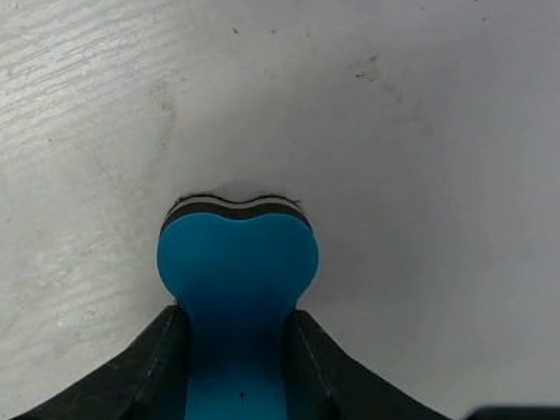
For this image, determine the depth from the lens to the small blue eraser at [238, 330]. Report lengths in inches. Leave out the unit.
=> 5.3
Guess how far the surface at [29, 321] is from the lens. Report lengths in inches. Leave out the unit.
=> 5.9
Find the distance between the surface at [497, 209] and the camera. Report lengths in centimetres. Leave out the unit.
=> 15.5
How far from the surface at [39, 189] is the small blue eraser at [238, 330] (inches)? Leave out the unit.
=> 2.4
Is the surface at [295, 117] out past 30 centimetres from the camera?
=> no
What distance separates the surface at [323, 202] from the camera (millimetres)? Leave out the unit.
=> 150
